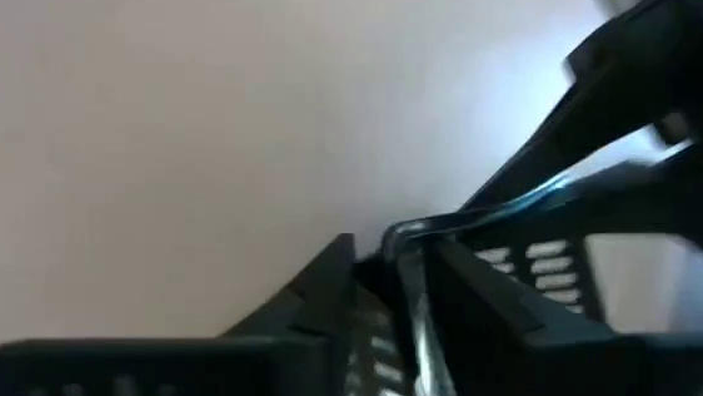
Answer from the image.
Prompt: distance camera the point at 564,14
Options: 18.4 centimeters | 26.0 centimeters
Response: 26.0 centimeters

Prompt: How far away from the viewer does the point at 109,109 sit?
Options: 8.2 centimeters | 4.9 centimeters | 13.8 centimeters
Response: 13.8 centimeters

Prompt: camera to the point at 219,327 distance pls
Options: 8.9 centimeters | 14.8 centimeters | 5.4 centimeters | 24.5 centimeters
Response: 14.8 centimeters

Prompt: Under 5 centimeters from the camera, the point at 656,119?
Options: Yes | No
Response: No

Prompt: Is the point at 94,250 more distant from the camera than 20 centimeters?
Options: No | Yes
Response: No

